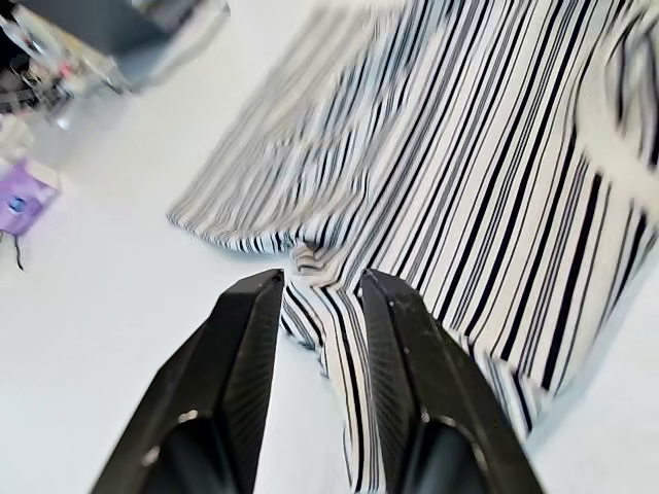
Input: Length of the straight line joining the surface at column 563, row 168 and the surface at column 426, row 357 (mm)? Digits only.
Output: 194
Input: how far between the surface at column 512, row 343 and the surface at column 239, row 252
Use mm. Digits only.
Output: 223
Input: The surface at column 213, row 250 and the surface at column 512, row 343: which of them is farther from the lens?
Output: surface at column 213, row 250
